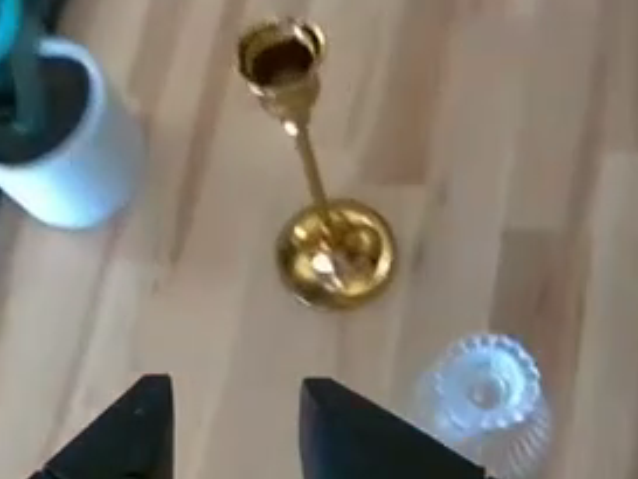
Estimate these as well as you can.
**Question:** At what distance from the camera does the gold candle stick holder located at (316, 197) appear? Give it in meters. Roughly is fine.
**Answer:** 0.37 m.

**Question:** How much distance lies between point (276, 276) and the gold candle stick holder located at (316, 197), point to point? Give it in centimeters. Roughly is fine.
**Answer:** 9 cm.

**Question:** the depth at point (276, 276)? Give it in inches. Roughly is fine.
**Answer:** 18 in.

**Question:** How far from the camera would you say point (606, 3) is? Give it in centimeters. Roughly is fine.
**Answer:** 50 cm.

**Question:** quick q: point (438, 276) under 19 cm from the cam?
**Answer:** No.

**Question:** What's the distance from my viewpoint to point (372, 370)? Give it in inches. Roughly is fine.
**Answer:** 17 in.

